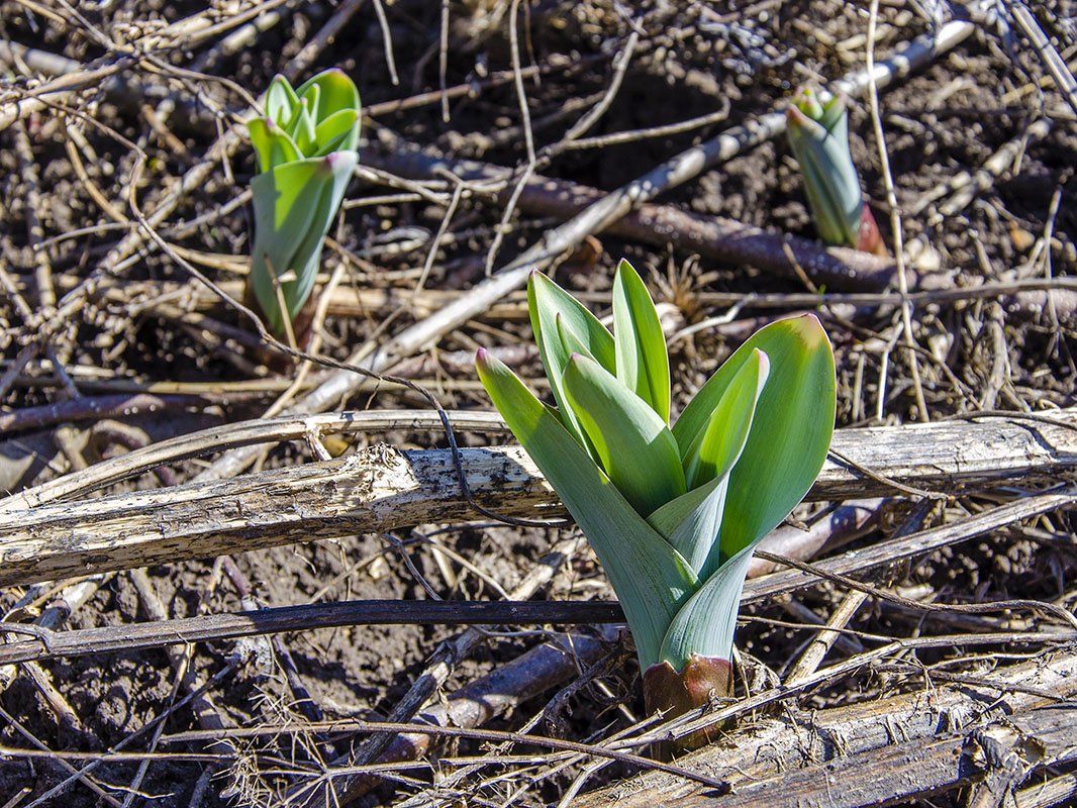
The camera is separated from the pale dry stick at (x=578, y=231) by 19.4 inches.
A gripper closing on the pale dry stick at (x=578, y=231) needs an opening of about 0.4 inches.
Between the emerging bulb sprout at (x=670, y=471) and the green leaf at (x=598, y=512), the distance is 0.8 inches.
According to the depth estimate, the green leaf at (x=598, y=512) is 11.4 inches from the camera.
